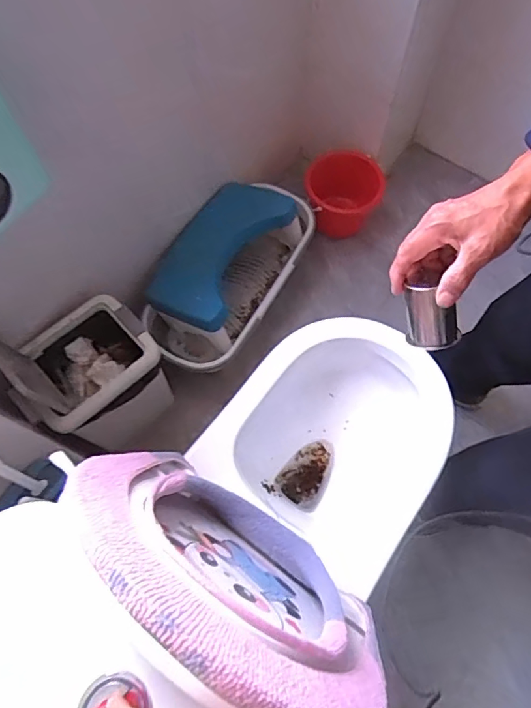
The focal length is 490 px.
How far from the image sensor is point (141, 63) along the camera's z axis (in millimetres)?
973

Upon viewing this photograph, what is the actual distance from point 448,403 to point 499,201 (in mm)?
484

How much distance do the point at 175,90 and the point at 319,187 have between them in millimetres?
457

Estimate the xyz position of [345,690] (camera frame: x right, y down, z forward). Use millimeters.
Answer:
(66, 272, 403)

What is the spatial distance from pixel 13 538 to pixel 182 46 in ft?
3.262

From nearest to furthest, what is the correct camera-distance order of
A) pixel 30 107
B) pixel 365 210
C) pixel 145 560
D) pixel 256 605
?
pixel 145 560 < pixel 256 605 < pixel 30 107 < pixel 365 210

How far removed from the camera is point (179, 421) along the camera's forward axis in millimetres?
1258

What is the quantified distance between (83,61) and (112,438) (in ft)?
2.561

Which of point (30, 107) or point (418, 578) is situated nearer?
point (30, 107)

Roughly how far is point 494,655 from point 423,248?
40.21 inches

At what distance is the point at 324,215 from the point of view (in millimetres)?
1303

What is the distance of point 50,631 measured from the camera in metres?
0.439

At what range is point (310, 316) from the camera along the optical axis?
133.5 cm

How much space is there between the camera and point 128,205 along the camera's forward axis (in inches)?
50.49

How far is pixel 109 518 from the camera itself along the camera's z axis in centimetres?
40.5

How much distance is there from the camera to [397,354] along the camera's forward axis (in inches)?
34.46

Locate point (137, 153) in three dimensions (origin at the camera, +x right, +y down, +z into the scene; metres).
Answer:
(-0.302, -0.479, 1.175)

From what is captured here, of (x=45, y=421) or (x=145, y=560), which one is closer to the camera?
(x=145, y=560)

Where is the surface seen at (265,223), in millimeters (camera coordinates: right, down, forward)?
(4, -309, 1154)

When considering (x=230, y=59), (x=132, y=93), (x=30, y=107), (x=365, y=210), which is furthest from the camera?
(x=365, y=210)

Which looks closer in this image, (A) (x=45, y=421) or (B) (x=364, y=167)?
(A) (x=45, y=421)

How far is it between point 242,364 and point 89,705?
0.942 metres

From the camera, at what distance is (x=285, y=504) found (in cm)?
96.1
